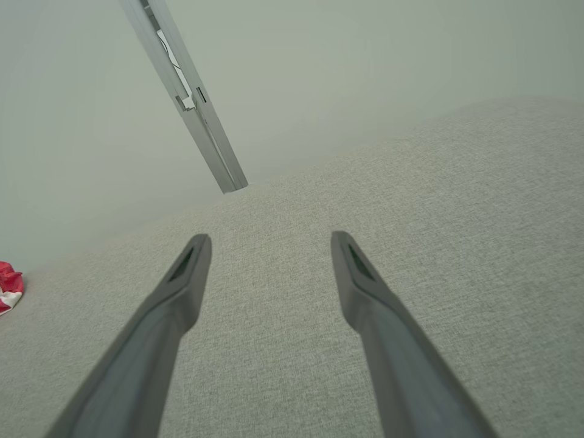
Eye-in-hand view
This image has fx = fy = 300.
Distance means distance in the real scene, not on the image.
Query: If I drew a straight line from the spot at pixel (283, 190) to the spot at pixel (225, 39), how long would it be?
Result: Roughly 16.1 inches.
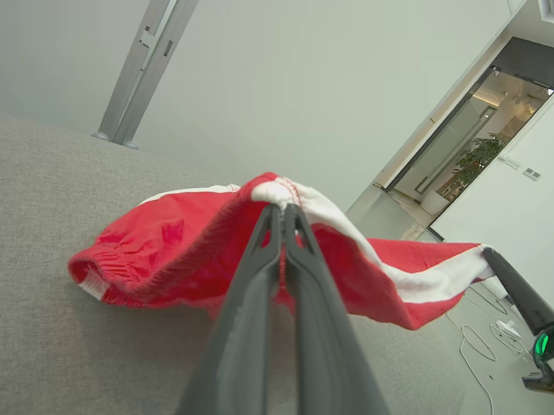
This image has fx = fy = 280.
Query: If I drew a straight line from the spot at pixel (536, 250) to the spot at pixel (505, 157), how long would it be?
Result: Roughly 43.0 inches.
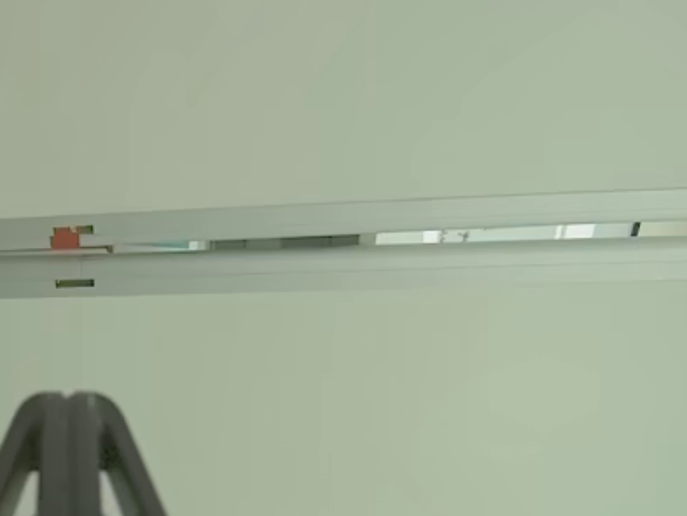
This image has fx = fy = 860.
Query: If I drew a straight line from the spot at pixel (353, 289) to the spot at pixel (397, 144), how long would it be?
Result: Roughly 5.3 inches.
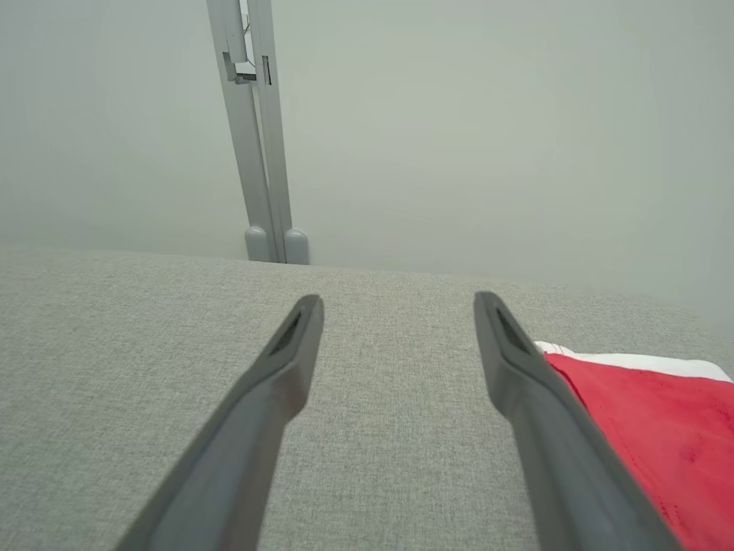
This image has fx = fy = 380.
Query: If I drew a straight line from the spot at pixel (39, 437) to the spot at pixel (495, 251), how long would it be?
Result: Roughly 23.8 inches.
